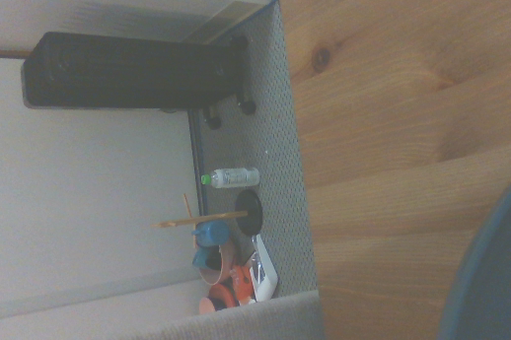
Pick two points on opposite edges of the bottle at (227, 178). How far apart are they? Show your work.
Physical span: about 15.5 cm
Endpoints: (201, 180), (259, 176)
Span in pixels = sqrt((259 - 201)^2 + (180 - 176)^2) = 58 px
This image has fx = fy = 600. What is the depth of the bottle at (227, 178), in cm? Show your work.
Depth = focal length * physical span / span in pixels = 600 * 15.5 / 58 = 160.3 cm
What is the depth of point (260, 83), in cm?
151.6
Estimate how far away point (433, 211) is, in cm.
37.9
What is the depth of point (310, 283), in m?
1.366
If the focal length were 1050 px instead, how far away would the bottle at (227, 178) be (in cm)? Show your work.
Depth = focal length * physical span / span in pixels = 1050 * 15.5 / 58 = 280.6 cm
